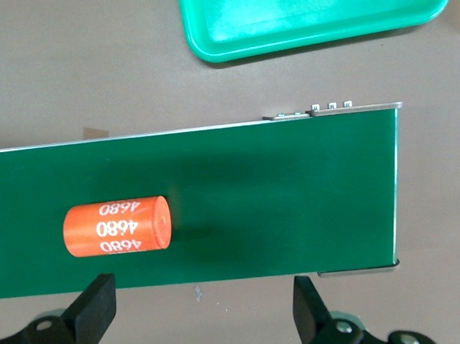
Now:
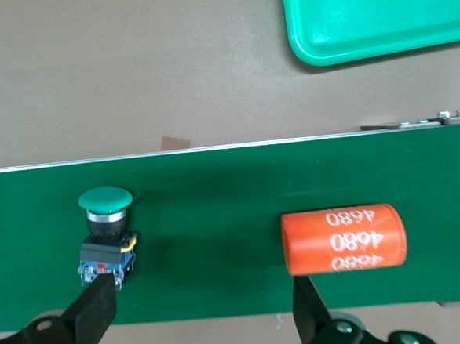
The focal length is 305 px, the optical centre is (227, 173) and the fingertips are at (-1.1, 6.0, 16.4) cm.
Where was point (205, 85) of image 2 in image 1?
[119, 80]
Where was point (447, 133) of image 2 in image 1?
[314, 124]
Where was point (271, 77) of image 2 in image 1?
[179, 72]
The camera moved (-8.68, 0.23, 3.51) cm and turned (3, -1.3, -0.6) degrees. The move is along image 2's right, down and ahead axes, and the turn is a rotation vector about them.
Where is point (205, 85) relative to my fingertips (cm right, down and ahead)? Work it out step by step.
In image 1: (119, 80)
Lens distortion: small
Without the rotation = (119, 80) rotated by (-3, 1.3, 0.6) degrees = (129, 97)
Disparity in x = 129 - 205 = -76 px
Pixels from centre = 129 - 227 = -98 px
Depth = (focal length * move right - pixels from centre * move ahead) / disparity = (305 * (-8.68) - (-98) * 3.51) / (-76) = (-2647.4 - (-343.98)) / (-76) = -2303.42 / (-76) = 30.3 cm
Right of the camera = (x - centre x) * depth / focal length = (205 - 227) * 30.3 / 305 = -2.2 cm
Down from the camera = (y - centre y) * depth / focal length = (85 - 173) * 30.3 / 305 = -8.7 cm
Offset = (right, down, depth) - fingertips = (-2.2, -8.7, 30.3) - (-1.1, 6.0, 16.4) = (-1.1, -14.7, 13.9) cm
Between the fingers? no
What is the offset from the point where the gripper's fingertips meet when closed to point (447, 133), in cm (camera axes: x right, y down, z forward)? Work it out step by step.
In image 1: (314, 124)
Lens distortion: small
Without the rotation = (314, 124) rotated by (-3, 1.3, 0.6) degrees = (321, 141)
Disparity in x = 321 - 447 = -126 px
Pixels from centre = 321 - 227 = 94 px
Depth = (focal length * move right - pixels from centre * move ahead) / disparity = (305 * (-8.68) - 94 * 3.51) / (-126) = (-2647.4 - 329.94) / (-126) = -2977.34 / (-126) = 23.6 cm
Right of the camera ~ 17.2 cm
Down from the camera ~ -3.2 cm
Offset = (right, down, depth) - fingertips = (17.2, -3.2, 23.6) - (-1.1, 6.0, 16.4) = (18.3, -9.2, 7.2) cm
Between the fingers? no
